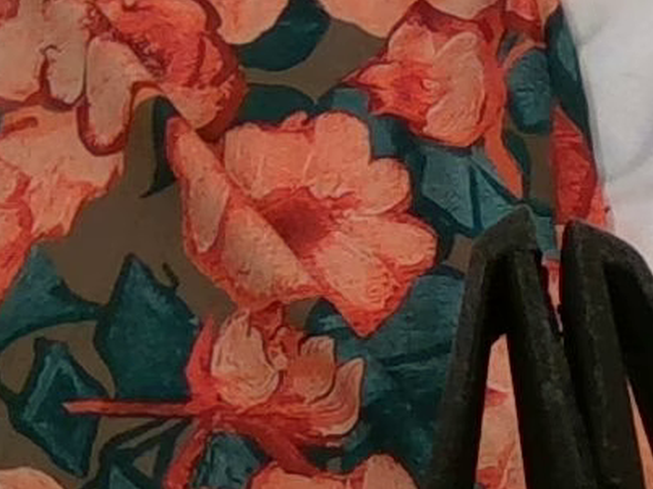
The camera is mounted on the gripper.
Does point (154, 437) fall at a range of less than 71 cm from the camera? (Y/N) Y
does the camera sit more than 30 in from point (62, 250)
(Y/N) N
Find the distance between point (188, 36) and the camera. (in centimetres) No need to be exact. around 41 cm
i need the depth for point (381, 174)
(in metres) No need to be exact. around 0.37 m
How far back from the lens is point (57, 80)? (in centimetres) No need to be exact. around 41 cm
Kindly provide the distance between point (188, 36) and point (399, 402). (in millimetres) around 180 mm
